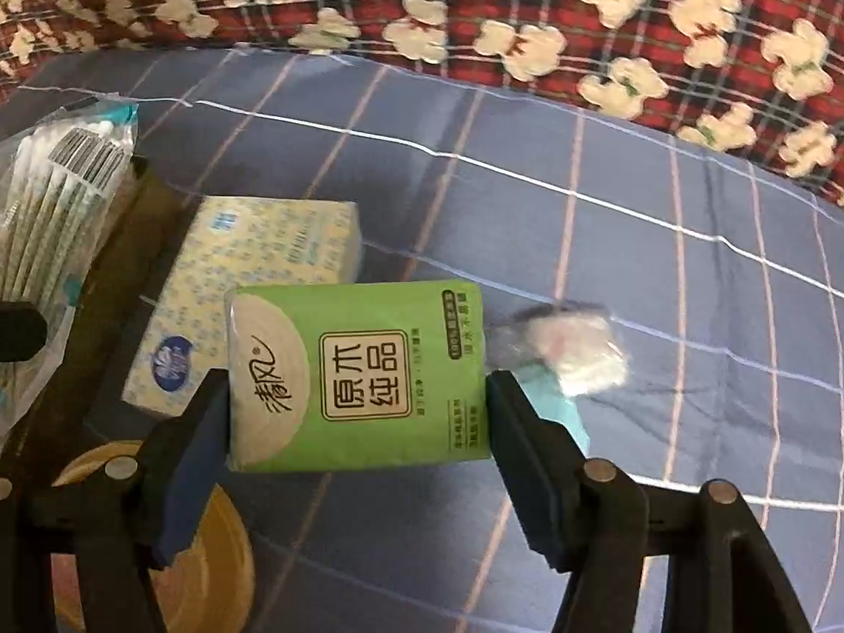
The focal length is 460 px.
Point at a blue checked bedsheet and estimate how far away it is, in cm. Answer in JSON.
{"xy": [637, 218], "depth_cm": 28.5}
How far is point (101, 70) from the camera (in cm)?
47.7
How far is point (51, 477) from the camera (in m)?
0.208
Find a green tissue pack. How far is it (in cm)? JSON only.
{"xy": [342, 375], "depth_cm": 10.9}
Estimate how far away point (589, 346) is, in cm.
20.6
